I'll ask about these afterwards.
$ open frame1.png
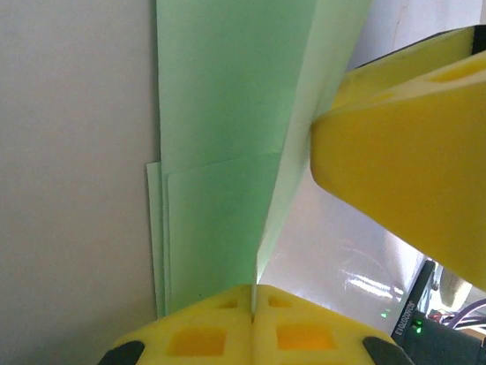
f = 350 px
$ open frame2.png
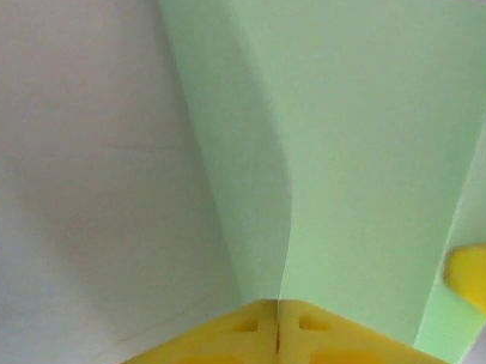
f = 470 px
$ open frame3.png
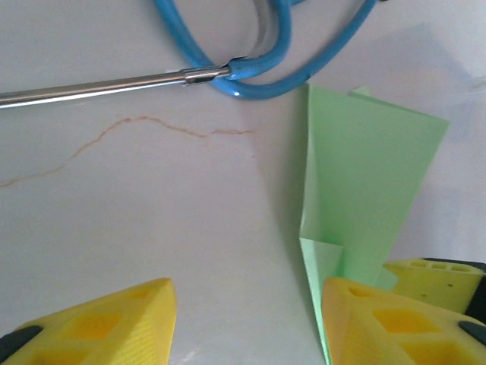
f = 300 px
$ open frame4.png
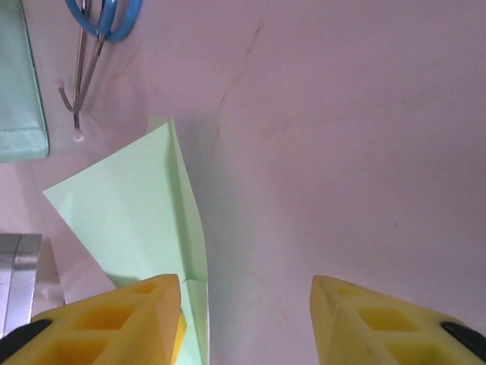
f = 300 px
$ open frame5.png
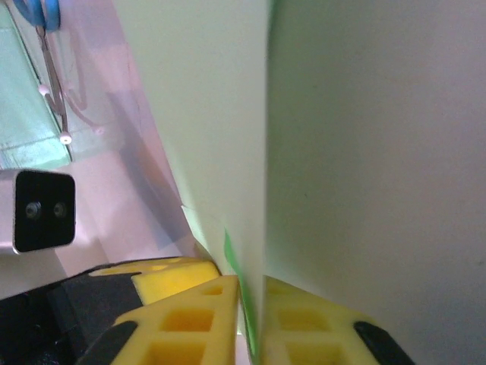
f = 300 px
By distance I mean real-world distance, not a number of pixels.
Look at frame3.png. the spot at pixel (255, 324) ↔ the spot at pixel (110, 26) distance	17.2 cm
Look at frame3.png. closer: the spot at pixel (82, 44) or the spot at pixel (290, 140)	the spot at pixel (82, 44)
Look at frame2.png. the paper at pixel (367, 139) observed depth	15.6 cm
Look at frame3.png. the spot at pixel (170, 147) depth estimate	14.1 cm
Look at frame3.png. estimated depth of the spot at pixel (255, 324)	18.1 cm
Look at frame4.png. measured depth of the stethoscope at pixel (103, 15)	22.7 cm
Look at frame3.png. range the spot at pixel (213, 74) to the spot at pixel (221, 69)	0.4 cm
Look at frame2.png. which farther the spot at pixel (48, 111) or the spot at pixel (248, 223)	the spot at pixel (248, 223)
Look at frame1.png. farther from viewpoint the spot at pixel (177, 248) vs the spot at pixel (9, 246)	the spot at pixel (177, 248)
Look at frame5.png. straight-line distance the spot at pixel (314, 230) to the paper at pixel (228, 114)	4.4 cm
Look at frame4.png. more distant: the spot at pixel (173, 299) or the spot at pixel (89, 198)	the spot at pixel (89, 198)
